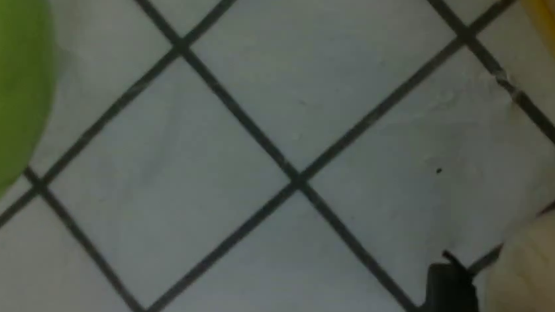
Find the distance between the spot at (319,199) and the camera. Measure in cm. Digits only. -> 13.7
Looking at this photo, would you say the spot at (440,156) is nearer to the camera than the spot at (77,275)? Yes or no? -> Yes
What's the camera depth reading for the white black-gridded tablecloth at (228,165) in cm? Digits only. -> 14.1
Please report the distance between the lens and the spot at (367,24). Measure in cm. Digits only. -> 13.0
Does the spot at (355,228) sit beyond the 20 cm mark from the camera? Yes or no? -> No
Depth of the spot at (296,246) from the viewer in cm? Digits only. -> 13.9
